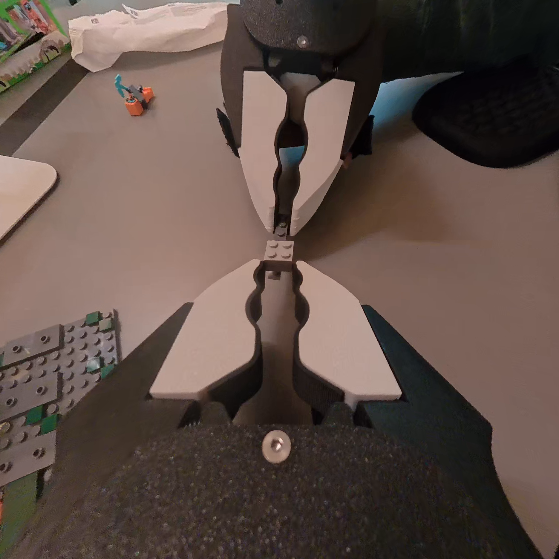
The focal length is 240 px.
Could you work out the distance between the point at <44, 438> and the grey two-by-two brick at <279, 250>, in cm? ~16.3 cm.
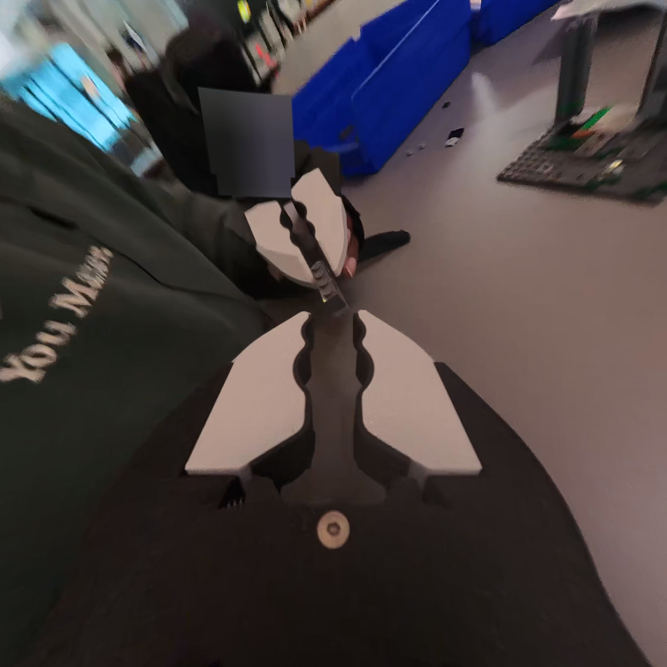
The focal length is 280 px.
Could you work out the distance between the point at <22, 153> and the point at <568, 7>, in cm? ~56.2 cm.
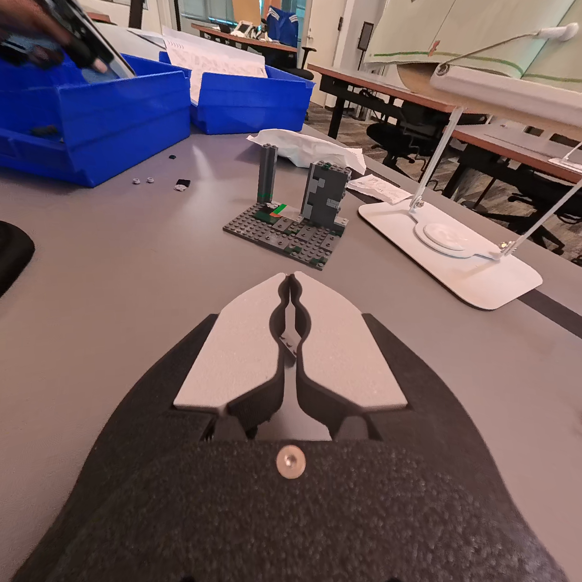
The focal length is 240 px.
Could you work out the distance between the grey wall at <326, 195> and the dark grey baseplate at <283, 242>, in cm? ~8.0 cm.
